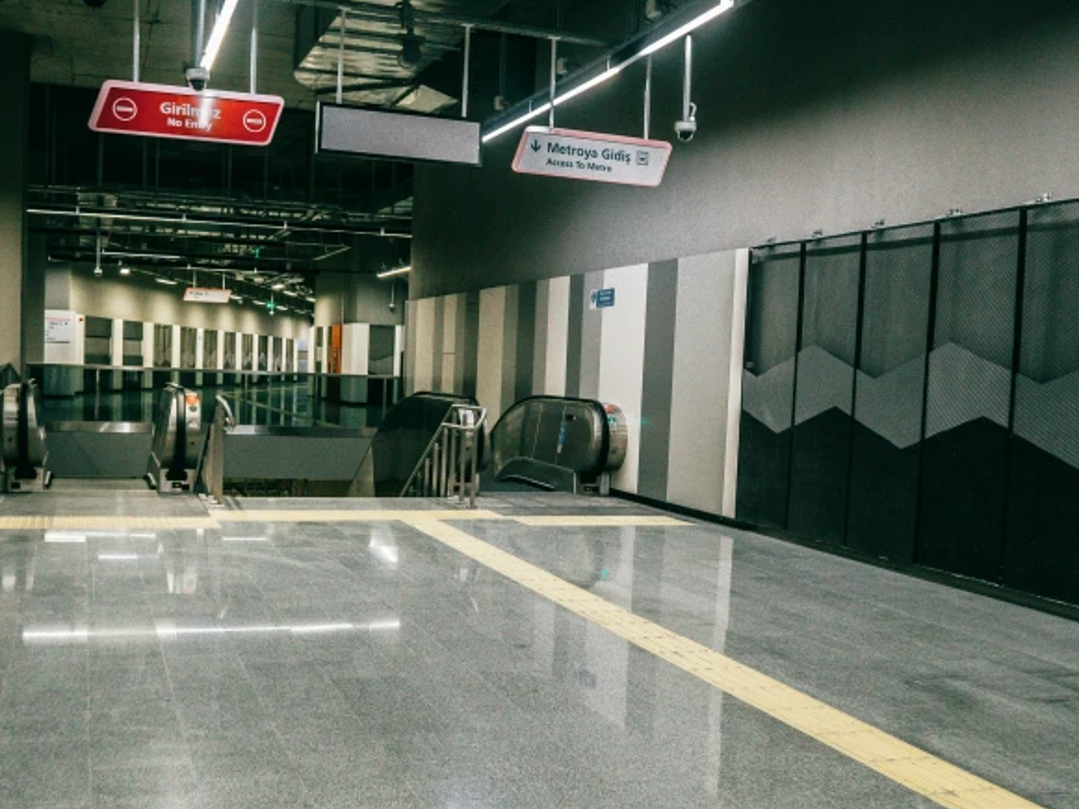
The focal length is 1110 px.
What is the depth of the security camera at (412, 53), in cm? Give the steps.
Edges: (413, 32), (408, 70)
Actual span ~ 31.4 cm
Span in pixels = sqrt((413 - 408)**2 + (70 - 32)**2) = 38 px
Distance = focal length * actual span / span in pixels = 1110 * 31.4 / 38 = 917.2 cm
